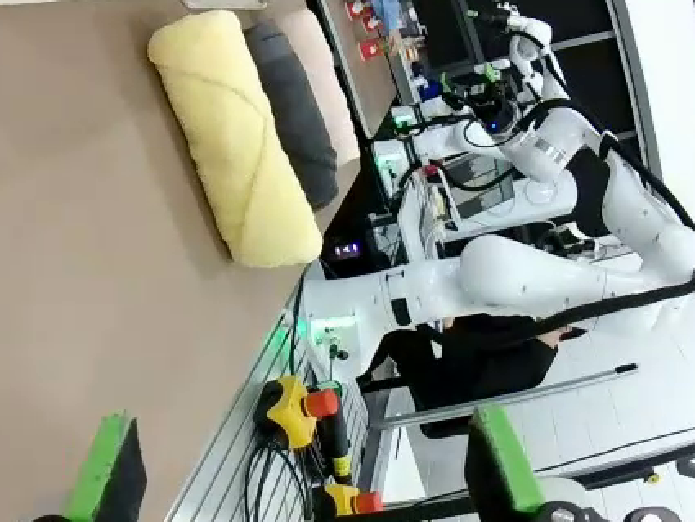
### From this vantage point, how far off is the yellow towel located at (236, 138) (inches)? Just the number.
17.7

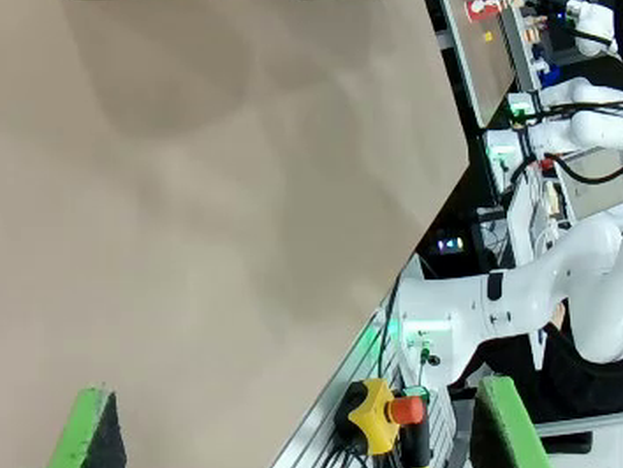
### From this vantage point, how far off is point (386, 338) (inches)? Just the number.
40.0

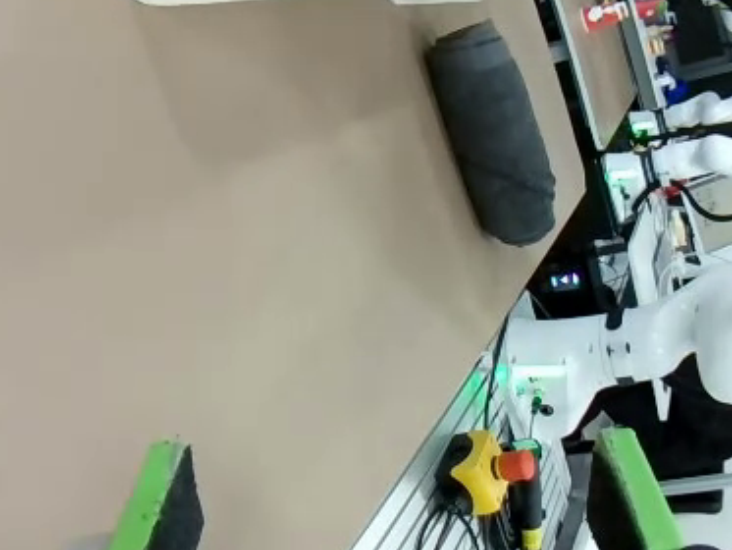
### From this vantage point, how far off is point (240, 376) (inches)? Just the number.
14.0

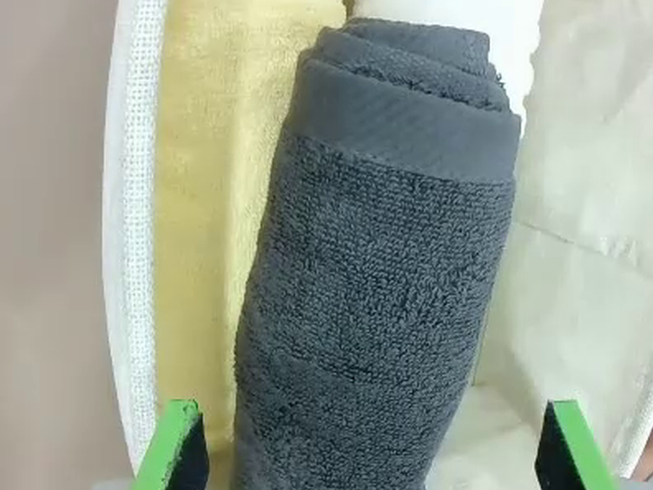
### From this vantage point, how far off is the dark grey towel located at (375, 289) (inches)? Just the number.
6.7

